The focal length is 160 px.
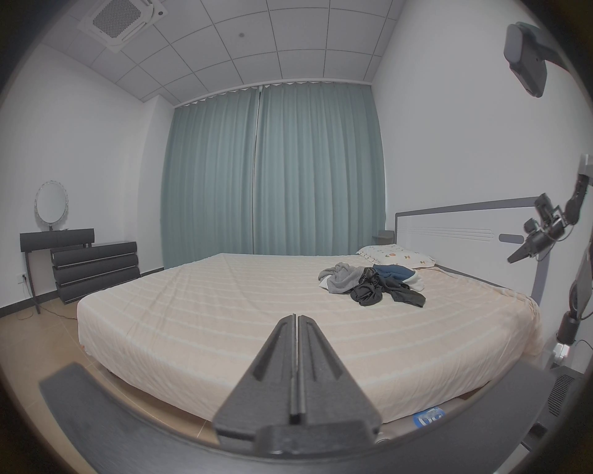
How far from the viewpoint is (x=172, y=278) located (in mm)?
792

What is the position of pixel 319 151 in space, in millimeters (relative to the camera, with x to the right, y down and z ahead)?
(304, -1082, 1876)

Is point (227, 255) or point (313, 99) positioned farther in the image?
point (313, 99)

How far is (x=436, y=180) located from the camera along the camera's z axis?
944 mm

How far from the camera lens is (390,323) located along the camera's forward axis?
0.43m

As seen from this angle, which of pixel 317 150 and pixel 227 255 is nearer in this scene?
pixel 227 255

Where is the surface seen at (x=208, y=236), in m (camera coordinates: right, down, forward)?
(-1.199, -0.001, 2.049)

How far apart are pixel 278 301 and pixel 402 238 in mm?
1440

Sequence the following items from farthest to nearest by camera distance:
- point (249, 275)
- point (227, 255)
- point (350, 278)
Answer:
point (227, 255) > point (249, 275) > point (350, 278)

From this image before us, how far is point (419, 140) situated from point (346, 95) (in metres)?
1.44

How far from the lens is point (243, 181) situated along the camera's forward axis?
1968 mm

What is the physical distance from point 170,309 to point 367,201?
2.11m

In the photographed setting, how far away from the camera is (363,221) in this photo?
1916 mm

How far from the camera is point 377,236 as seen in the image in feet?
6.18

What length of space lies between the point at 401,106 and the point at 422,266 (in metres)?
1.61

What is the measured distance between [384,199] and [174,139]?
334.7 centimetres

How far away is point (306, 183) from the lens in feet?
6.29

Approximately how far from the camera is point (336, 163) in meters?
1.88

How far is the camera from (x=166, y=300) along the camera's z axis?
1.773 feet

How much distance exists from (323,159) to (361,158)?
0.50 m

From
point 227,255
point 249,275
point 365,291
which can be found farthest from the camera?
point 227,255

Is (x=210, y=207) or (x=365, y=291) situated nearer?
(x=365, y=291)

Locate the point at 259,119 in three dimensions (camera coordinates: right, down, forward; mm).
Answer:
(-499, -1629, 1897)
